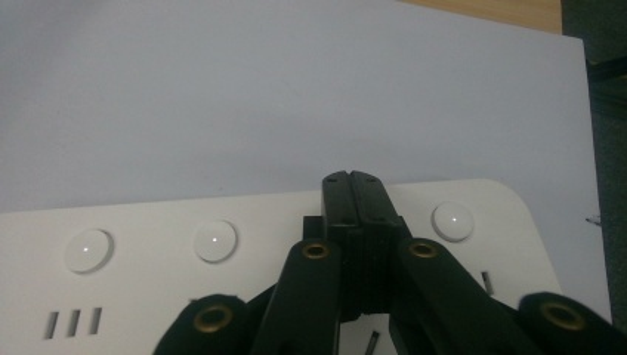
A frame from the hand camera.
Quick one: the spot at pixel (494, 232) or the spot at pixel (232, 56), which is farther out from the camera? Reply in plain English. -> When the spot at pixel (232, 56) and the spot at pixel (494, 232) are compared by camera distance, the farther is the spot at pixel (232, 56).
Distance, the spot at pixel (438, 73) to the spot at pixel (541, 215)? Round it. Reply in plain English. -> Between the spot at pixel (438, 73) and the spot at pixel (541, 215), the distance is 9 cm.
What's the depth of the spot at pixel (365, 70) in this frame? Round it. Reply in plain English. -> The camera sees the spot at pixel (365, 70) at a depth of 19 cm.
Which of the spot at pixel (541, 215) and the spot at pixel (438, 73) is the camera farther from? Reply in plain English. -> As for the spot at pixel (541, 215) and the spot at pixel (438, 73), the farther away is the spot at pixel (438, 73).
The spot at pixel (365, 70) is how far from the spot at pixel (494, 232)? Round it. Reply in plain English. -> The direct distance between the spot at pixel (494, 232) and the spot at pixel (365, 70) works out to 12 cm.
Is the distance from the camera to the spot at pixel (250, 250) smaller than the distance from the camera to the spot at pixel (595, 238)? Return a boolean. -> true
